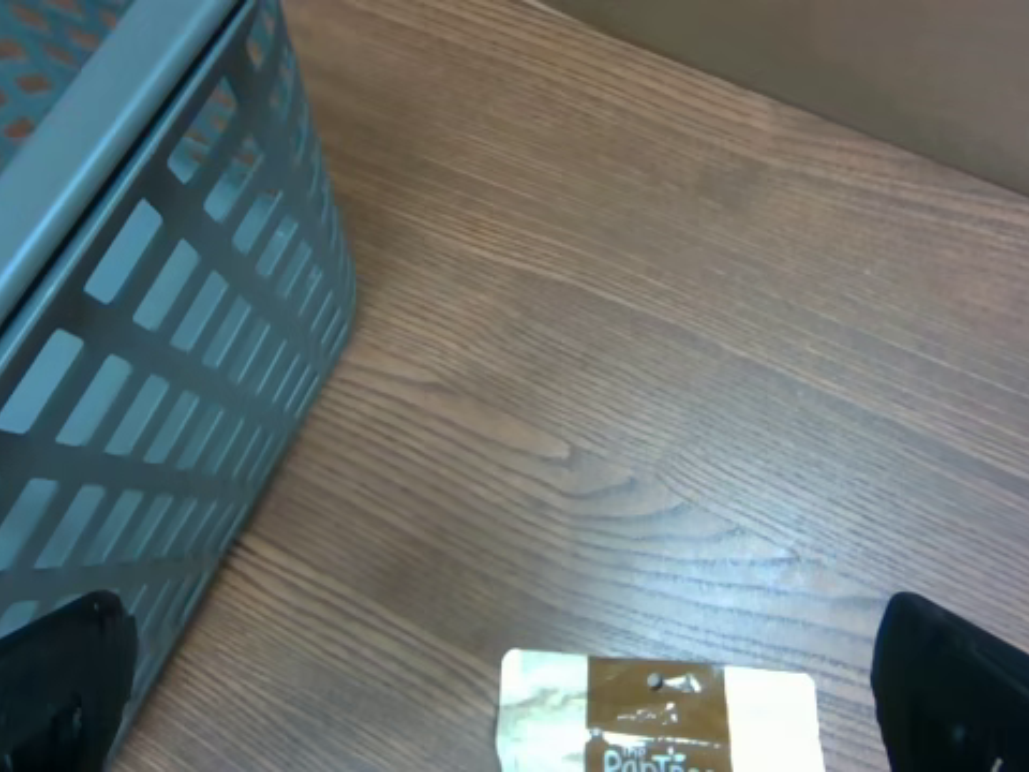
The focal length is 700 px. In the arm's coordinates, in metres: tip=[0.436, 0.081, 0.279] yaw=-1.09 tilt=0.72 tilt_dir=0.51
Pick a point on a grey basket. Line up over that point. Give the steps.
Grey basket: pixel (52, 429)
Where the gripper would land: (505, 593)
Gap right in the picture ≈ -0.108 m
Gap up in the picture ≈ 0.040 m
Picture right, in the arm's axes = (cos(yaw), sin(yaw)) = (cos(-1.09), sin(-1.09)) = (0.462, -0.887)
Picture up, in the arm's axes = (-sin(yaw), cos(yaw)) = (0.887, 0.462)
Move = gap right · picture right + gap up · picture up = -0.108 · (0.462, -0.887) + 0.040 · (0.887, 0.462) = (-0.014, 0.114) m
New position = tip + move = (0.436, 0.081) + (-0.014, 0.114) = (0.422, 0.195) m
Distance to move = √((-0.014)² + 0.114²) = 0.115 m
Lined up before the move (within 0.02 m)? 0.115 ≥ 0.02, so no
